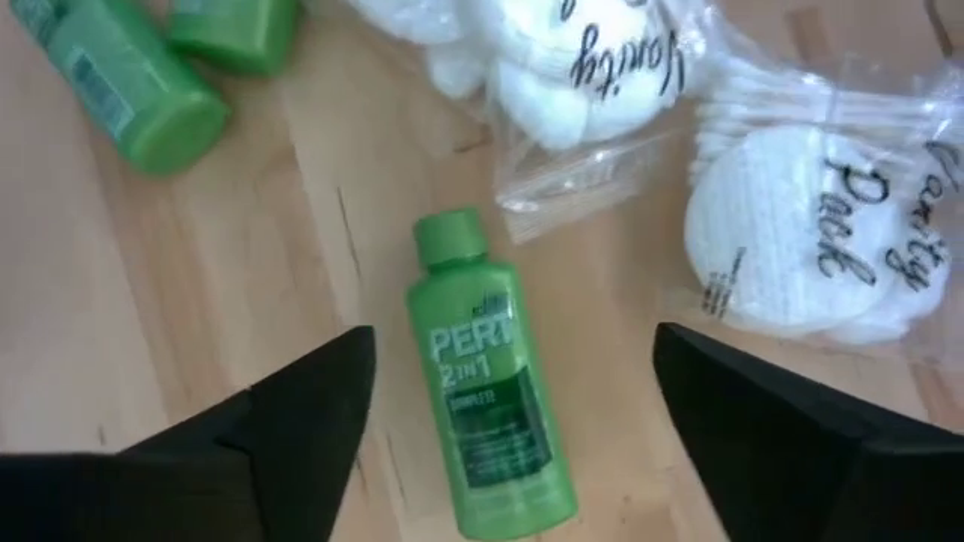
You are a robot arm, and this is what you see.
Prompt: Give the lateral move that would center the gripper on the bright green Pert bottle near x=235, y=32.
a. right: 8.9 cm
b. left: 8.9 cm
Response: b. left: 8.9 cm

Prompt: I want to point straight at the bright green Pert bottle near x=235, y=32. In my camera view, up or down?
a. up
b. down
Response: a. up

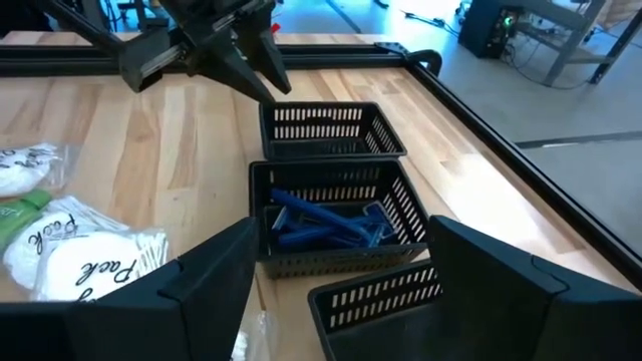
Prompt: Give the lateral move that would center the gripper on the green bottle.
a. left: 26.9 cm
b. right: 26.9 cm
Response: a. left: 26.9 cm

